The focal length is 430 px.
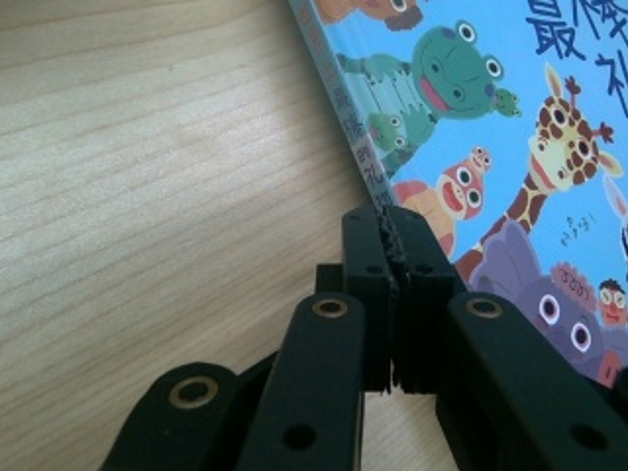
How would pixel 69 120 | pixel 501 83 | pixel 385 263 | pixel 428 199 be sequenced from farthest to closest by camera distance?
pixel 501 83 > pixel 428 199 > pixel 69 120 > pixel 385 263

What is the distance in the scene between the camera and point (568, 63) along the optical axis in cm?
17.3

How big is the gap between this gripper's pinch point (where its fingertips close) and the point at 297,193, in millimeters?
29

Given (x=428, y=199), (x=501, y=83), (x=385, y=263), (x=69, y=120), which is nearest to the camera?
(x=385, y=263)

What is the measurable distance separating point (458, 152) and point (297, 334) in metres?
0.099

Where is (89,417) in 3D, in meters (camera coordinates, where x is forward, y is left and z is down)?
(0.096, 0.049, 0.040)

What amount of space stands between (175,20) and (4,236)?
0.071 m

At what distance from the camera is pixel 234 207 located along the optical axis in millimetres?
118

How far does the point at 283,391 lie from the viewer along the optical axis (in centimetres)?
5.5

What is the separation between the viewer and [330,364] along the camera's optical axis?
60 mm

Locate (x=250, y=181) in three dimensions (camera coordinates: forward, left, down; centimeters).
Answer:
(12.1, 1.8, -1.5)

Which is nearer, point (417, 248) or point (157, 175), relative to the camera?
point (417, 248)

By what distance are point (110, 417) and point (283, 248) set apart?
5.7cm

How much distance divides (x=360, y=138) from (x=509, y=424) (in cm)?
8.5

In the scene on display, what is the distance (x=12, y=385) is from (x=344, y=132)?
4.05 inches

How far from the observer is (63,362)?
0.096 meters

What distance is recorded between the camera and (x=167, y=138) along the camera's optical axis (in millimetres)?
114

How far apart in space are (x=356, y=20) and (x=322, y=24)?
17 mm

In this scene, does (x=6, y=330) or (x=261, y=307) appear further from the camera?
(x=261, y=307)

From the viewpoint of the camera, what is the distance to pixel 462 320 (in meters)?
0.068

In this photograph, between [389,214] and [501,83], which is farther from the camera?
[501,83]

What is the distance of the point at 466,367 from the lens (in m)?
0.065

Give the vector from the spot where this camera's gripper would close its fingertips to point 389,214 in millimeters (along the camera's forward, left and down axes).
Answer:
(-10, -2, -7)

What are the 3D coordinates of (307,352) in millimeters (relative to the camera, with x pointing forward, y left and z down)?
(62, 1, 17)

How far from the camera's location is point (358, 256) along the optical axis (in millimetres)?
84

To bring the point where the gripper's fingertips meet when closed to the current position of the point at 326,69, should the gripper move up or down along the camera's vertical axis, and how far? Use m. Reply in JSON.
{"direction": "up", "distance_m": 0.049}

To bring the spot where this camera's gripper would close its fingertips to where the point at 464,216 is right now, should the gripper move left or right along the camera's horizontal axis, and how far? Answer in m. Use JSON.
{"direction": "right", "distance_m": 0.032}
